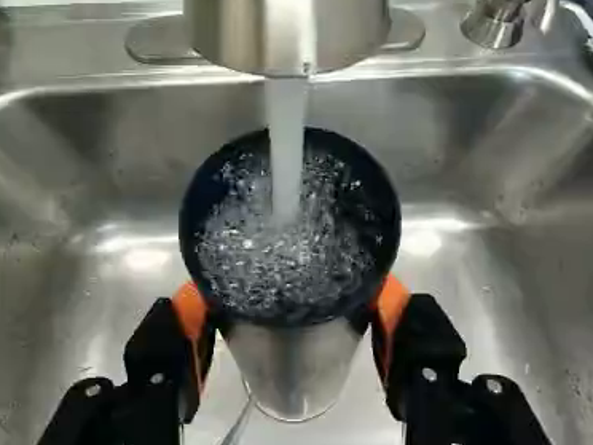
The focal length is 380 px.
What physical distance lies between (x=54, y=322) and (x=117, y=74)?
25.9 cm

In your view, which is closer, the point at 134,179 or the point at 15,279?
the point at 15,279

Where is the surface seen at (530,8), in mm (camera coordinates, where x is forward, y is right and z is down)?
(309, 192, -176)

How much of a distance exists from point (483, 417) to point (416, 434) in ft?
0.079

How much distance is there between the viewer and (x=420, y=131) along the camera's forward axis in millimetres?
380

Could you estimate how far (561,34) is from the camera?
1.132ft

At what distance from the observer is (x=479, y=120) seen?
368 mm

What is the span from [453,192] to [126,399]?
0.434m

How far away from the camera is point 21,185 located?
1.117 ft

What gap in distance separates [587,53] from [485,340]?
11.70 inches

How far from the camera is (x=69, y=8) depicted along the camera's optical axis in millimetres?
342

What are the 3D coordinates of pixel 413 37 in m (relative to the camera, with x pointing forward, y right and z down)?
(0.328, 0.101, -0.161)

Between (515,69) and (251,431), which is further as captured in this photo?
(251,431)

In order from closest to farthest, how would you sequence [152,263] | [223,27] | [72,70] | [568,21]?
[223,27] < [72,70] < [568,21] < [152,263]

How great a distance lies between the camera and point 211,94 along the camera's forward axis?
319 millimetres

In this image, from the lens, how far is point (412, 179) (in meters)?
0.448

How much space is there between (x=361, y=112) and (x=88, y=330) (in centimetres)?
36.4

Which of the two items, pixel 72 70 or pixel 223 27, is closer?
pixel 223 27

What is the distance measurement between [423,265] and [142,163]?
0.344 meters

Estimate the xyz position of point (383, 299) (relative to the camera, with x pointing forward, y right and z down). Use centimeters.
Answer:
(16.2, 3.6, 3.2)

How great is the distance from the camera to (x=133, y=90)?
1.013 feet

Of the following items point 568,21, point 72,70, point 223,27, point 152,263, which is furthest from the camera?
point 152,263

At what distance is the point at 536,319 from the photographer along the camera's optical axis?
0.406m
